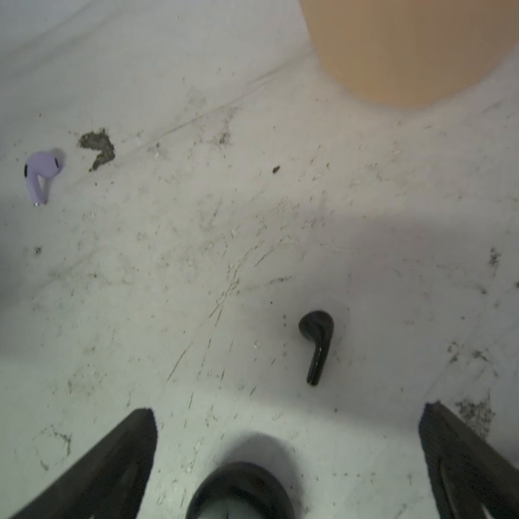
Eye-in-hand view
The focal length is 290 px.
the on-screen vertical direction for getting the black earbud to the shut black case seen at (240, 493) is down
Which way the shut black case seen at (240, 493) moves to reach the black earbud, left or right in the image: right.
